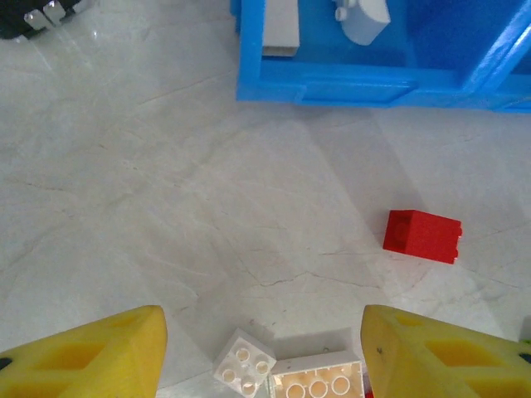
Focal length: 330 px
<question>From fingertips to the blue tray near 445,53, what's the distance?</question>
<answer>About 0.222 meters straight-line.</answer>
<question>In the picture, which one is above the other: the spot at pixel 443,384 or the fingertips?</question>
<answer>In the picture, the fingertips are above the spot at pixel 443,384.</answer>
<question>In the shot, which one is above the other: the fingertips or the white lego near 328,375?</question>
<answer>In the shot, the fingertips are above the white lego near 328,375.</answer>
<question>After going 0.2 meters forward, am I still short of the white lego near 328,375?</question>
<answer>No</answer>
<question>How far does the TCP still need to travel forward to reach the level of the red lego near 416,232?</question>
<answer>Estimated 0.124 meters.</answer>
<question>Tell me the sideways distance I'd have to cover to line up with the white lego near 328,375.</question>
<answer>Roughly 0.047 meters right.</answer>
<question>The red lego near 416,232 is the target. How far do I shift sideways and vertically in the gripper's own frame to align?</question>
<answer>The gripper should go 0.107 meters right and 0.047 meters down.</answer>
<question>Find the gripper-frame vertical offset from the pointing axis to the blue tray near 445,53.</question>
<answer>You'd move 0.066 meters up.</answer>
